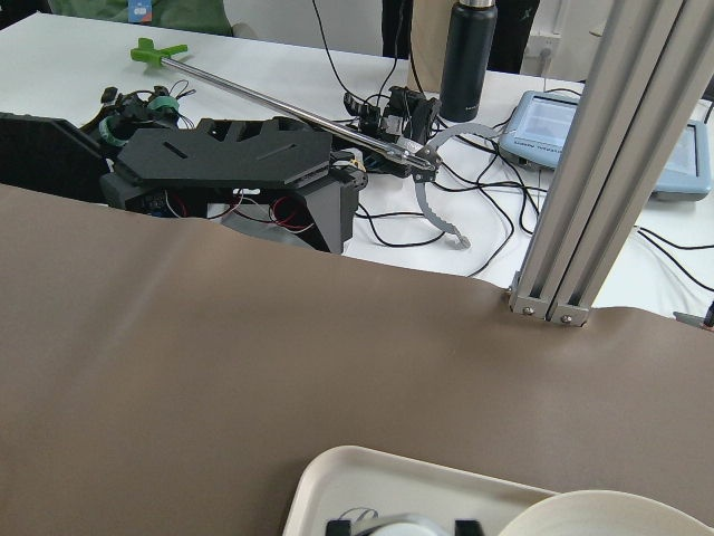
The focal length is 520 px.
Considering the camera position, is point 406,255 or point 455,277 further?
point 406,255

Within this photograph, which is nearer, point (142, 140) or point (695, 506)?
point (695, 506)

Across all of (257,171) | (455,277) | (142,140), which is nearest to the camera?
(455,277)

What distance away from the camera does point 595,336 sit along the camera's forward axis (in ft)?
1.466

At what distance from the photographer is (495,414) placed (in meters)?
0.396

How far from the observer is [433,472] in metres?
0.356

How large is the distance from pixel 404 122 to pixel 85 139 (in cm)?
42.2

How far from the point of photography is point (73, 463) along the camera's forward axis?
0.366 m

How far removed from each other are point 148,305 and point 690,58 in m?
0.444

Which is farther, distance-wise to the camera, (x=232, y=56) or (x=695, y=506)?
(x=232, y=56)

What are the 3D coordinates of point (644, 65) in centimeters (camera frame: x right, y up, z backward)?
(16.5, 11.6, -29.6)

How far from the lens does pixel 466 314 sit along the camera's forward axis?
1.519 feet

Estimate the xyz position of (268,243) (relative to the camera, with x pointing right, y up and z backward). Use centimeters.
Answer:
(-9.2, 2.3, -52.5)

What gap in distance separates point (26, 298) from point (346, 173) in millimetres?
373

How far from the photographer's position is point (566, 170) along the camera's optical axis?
0.359 m

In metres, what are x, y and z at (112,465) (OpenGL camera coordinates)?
(-0.175, -0.141, -0.366)

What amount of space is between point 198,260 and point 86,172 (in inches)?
9.87

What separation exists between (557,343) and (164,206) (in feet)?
1.479

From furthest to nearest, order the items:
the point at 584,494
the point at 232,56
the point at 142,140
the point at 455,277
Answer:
1. the point at 232,56
2. the point at 142,140
3. the point at 455,277
4. the point at 584,494

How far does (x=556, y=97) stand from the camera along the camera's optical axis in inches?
35.75

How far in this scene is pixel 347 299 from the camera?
0.474 metres

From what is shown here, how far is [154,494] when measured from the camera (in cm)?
35.3

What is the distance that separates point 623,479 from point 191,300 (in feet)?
1.230
